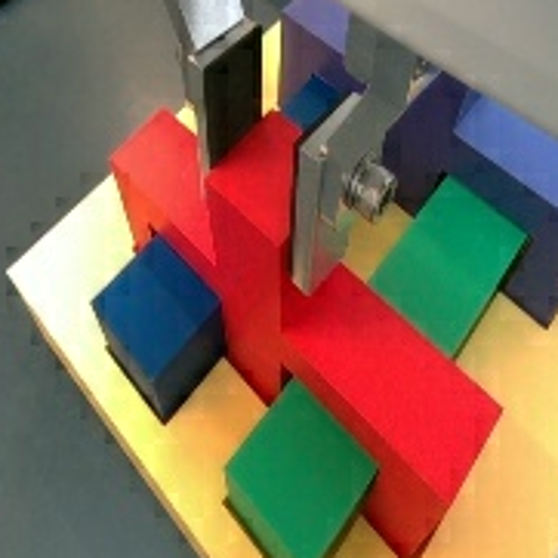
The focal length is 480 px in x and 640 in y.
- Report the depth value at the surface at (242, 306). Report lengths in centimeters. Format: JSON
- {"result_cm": 17.8}
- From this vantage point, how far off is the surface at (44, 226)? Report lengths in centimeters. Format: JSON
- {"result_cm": 29.3}
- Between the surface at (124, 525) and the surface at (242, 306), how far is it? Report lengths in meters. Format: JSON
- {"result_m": 0.110}
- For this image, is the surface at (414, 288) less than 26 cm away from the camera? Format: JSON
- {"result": true}
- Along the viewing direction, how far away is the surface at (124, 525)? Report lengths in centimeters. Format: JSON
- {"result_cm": 22.1}
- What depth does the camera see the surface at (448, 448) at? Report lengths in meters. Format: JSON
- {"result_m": 0.147}
